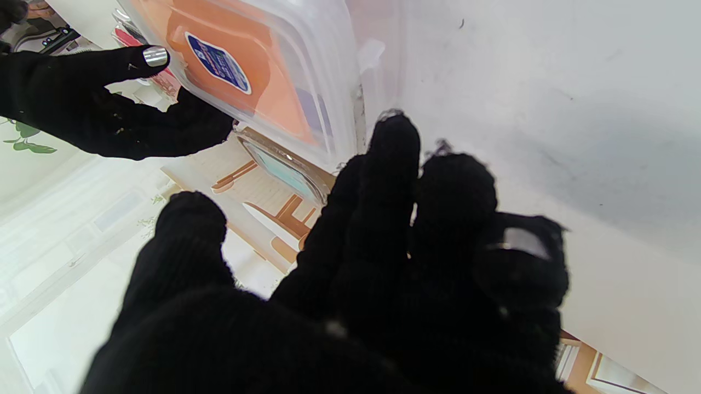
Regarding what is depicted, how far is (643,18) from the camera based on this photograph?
115 millimetres

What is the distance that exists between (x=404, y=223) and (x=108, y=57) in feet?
0.815

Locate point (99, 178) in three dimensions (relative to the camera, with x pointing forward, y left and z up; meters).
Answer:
(0.667, 0.566, 0.036)

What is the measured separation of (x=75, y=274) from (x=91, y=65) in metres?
0.552

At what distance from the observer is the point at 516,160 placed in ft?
0.700

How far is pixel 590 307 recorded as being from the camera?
31.3 centimetres

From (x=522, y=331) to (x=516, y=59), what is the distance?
0.477 feet

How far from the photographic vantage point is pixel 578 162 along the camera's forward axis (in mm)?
184

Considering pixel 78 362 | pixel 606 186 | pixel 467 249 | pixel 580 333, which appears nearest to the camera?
pixel 467 249

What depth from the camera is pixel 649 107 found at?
0.451ft

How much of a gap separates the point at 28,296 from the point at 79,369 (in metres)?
0.199

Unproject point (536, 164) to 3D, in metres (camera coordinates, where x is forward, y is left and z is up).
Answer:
(0.206, -0.129, 0.020)

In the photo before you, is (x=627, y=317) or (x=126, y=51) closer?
(x=126, y=51)

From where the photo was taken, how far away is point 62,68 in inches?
8.08

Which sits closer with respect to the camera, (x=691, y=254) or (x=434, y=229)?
(x=434, y=229)

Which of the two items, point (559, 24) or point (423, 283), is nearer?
point (423, 283)

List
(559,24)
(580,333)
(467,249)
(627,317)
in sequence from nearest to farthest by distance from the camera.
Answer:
(467,249), (559,24), (627,317), (580,333)

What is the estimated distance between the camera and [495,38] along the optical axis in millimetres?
155

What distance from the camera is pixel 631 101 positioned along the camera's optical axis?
141mm

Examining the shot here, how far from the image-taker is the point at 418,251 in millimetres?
79

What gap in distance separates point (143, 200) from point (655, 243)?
2.560 ft

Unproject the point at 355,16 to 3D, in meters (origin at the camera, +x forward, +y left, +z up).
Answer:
(0.196, -0.003, 0.117)

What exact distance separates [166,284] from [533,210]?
26.0 cm
